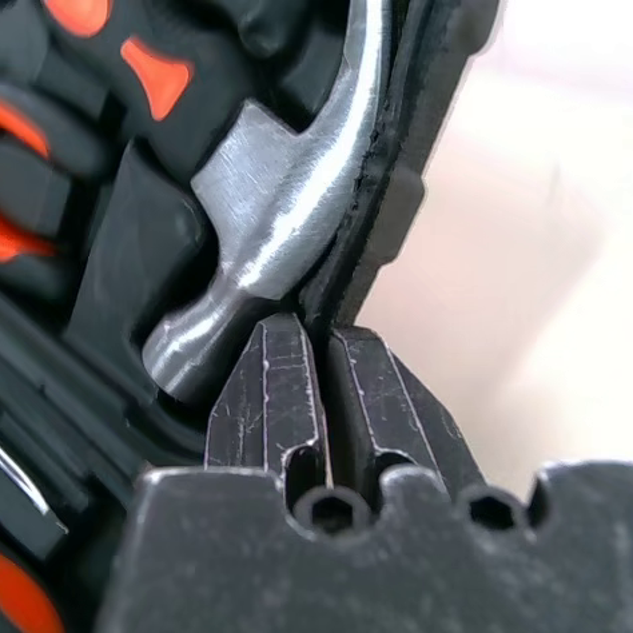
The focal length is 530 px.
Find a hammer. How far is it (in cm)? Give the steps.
Pixel: (281, 227)
Opposite edges: (149, 374), (391, 27)
Span in pixels = √((391 − 149)² + (374 − 27)²) = 423 px
Physical span ≈ 7.0 cm
Depth = focal length × physical span / span in pixels = 530 × 7.0 / 423 = 8.8 cm
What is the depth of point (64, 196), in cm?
13.6
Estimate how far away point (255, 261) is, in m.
0.089
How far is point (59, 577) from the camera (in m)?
0.098
